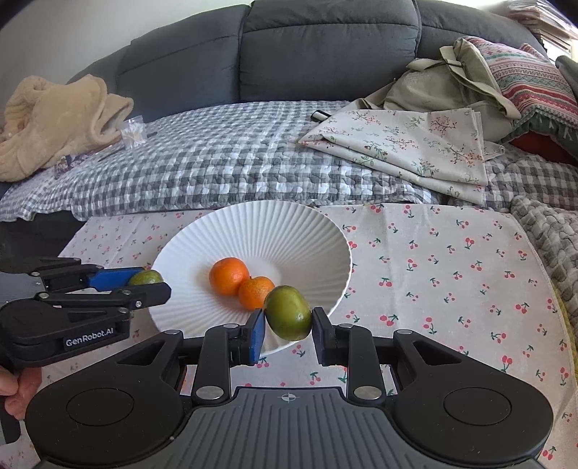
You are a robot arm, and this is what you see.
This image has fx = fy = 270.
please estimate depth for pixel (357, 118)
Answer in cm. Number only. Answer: 48.5
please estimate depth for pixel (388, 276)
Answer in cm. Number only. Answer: 27.9
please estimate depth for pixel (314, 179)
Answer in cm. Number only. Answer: 38.0
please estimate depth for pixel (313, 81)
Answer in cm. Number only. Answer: 68.2
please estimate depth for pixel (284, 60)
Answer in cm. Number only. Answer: 67.8
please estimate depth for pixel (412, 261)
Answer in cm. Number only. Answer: 28.8
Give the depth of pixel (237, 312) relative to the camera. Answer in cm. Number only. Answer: 26.1
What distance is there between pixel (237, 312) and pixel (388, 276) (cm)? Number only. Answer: 16.4
